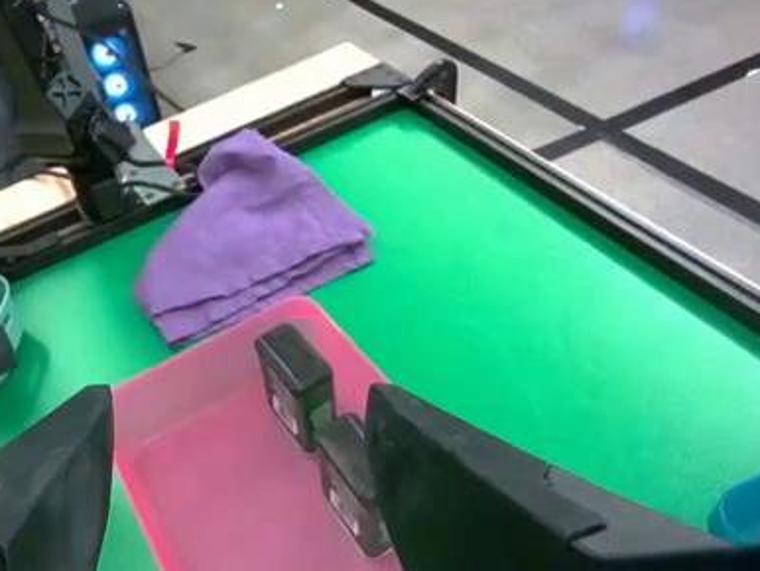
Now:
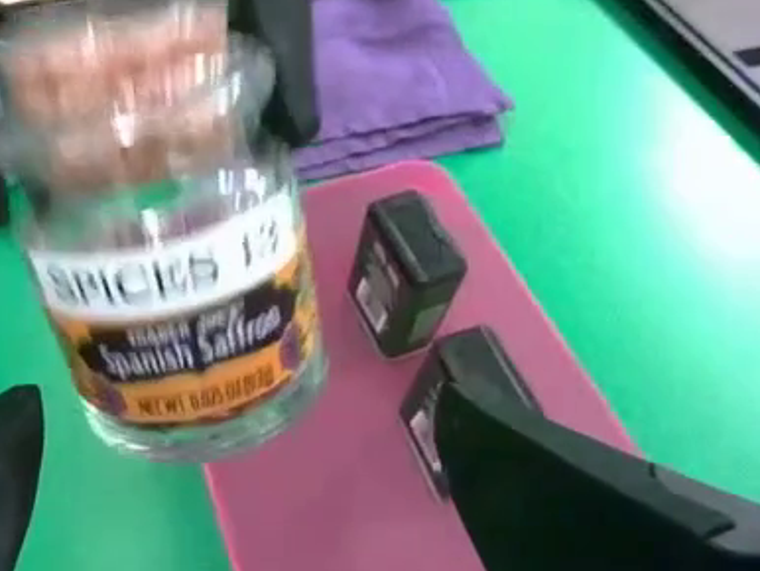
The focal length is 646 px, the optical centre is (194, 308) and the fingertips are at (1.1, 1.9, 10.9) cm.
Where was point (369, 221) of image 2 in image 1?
[259, 352]
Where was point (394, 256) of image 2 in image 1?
[279, 375]
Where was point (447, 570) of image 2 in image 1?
out of view
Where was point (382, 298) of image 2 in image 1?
[288, 407]
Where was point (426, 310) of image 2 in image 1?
[315, 409]
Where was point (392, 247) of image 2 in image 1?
[276, 368]
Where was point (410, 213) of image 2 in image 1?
[286, 340]
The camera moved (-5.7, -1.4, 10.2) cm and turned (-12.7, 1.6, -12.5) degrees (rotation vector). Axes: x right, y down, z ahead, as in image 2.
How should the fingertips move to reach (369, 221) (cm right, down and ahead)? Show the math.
In image 1: (259, 352)
Lens distortion: small
Without the rotation = (259, 352) rotated by (12.7, -1.6, 12.5) degrees = (246, 220)
Disparity in x = 246 - 369 = -123 px
Pixels from centre = 246 - 194 = 52 px
Depth = (focal length * move right - pixels from centre * move ahead) / disparity = (646 * (-5.7) - 52 * 10.2) / (-123) = (-3682.2 - 530.4) / (-123) = -4212.6 / (-123) = 34.2 cm
Right of the camera = (x - centre x) * depth / focal length = (369 - 194) * 34.2 / 646 = 9.3 cm
Down from the camera = (y - centre y) * depth / focal length = (221 - 308) * 34.2 / 646 = -4.6 cm
Offset = (right, down, depth) - fingertips = (9.3, -4.6, 34.2) - (1.1, 1.9, 10.9) = (8.2, -6.5, 23.3) cm
Would closing now pinch that exact spot? no
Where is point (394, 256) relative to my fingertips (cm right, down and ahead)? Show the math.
In image 1: (279, 375)
Lens distortion: small
Without the rotation = (279, 375) rotated by (12.7, -1.6, 12.5) degrees = (260, 247)
Disparity in x = 260 - 394 = -134 px
Pixels from centre = 260 - 194 = 66 px
Depth = (focal length * move right - pixels from centre * move ahead) / disparity = (646 * (-5.7) - 66 * 10.2) / (-134) = (-3682.2 - 673.2) / (-134) = -4355.4 / (-134) = 32.5 cm
Right of the camera = (x - centre x) * depth / focal length = (394 - 194) * 32.5 / 646 = 10.1 cm
Down from the camera = (y - centre y) * depth / focal length = (256 - 308) * 32.5 / 646 = -2.6 cm
Offset = (right, down, depth) - fingertips = (10.1, -2.6, 32.5) - (1.1, 1.9, 10.9) = (9.0, -4.5, 21.6) cm
Would closing now pinch that exact spot? no
